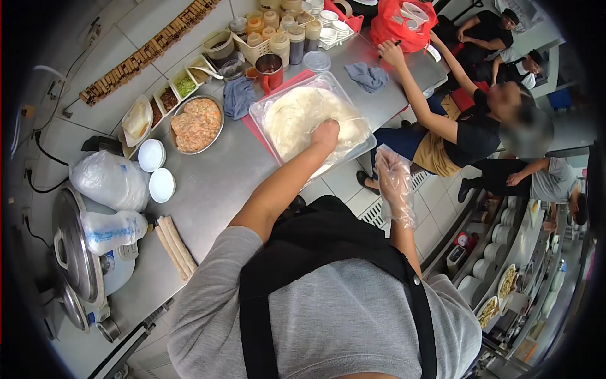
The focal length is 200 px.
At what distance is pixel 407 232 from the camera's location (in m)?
0.37

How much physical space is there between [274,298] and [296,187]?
10.09 inches

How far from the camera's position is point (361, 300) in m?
0.18

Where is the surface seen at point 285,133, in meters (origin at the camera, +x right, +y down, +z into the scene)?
(-0.061, -0.163, 0.549)

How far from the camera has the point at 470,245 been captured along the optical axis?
3.674 feet

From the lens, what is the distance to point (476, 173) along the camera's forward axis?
4.886 ft

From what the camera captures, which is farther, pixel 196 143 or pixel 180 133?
pixel 196 143

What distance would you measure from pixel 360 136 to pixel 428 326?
528mm

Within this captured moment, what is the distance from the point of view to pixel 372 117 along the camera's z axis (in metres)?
0.62

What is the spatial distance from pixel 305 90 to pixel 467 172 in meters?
2.00

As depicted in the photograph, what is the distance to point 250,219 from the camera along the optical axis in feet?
0.97

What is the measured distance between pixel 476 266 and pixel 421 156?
100.1 centimetres

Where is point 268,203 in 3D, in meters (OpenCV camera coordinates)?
(-0.066, 0.024, 0.328)

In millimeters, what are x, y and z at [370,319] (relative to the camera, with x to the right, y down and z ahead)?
(62, 126, 151)

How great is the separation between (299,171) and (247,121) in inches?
11.72

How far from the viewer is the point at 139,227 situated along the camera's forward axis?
0.41 meters

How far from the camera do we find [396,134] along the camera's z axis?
1513 millimetres

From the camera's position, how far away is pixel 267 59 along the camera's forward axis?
1.564 feet

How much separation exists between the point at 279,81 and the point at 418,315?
2.210 ft
